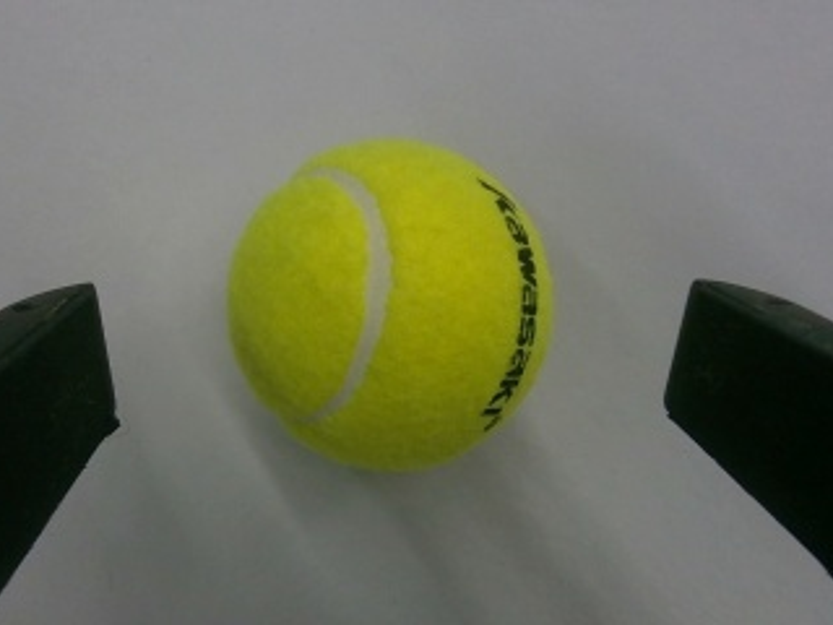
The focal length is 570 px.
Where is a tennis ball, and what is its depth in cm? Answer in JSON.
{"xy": [391, 282], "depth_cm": 9.2}
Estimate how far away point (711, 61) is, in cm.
17.8
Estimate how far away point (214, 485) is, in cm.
14.3
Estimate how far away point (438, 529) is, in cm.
13.9
